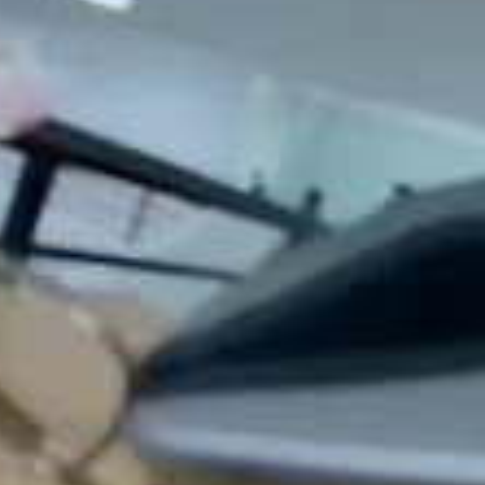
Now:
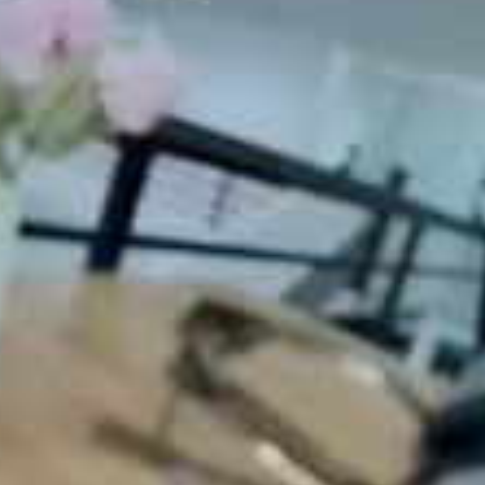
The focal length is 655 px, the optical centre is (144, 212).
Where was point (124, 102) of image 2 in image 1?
out of view
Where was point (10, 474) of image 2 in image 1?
out of view
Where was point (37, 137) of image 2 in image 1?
out of view
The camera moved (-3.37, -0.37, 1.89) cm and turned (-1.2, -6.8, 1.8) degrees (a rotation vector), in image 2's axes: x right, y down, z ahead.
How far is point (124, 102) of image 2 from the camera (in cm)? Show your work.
In image 1: out of view, so can't triangulate
Depth by eye ≈ 34.1 cm
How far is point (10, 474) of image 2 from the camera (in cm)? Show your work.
In image 1: out of view, so can't triangulate
Depth by eye ≈ 39.3 cm
